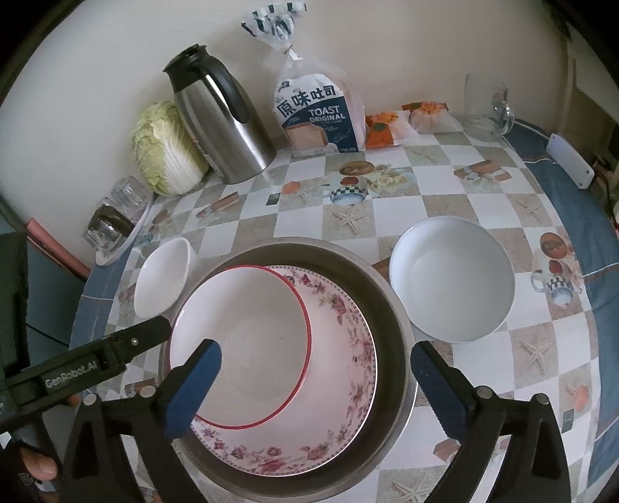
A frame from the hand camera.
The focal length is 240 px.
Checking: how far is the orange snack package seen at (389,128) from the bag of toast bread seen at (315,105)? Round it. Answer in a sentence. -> It comes to 12 cm.
